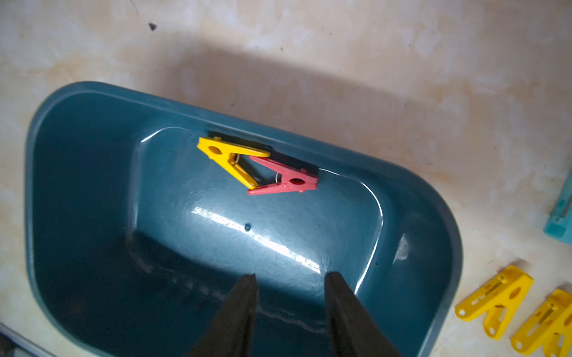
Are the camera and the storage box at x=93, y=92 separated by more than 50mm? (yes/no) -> yes
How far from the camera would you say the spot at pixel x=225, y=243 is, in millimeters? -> 180mm
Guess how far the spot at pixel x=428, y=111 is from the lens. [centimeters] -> 14.7cm
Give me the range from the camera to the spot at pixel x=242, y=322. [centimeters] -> 7.3cm
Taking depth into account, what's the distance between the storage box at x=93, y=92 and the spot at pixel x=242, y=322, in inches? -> 5.2in
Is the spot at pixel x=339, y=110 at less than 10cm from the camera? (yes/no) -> no
